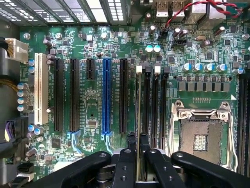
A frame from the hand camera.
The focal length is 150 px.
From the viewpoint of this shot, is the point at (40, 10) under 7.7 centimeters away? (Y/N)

N

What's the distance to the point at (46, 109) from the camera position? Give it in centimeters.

The point at (46, 109) sits about 18.7 centimeters away.

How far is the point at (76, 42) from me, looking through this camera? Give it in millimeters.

Around 194 millimeters.

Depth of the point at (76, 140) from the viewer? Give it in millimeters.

188 millimeters or so.

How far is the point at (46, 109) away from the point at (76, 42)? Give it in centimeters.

About 9.2 centimeters.

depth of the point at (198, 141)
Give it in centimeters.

Its depth is about 18.7 centimeters.

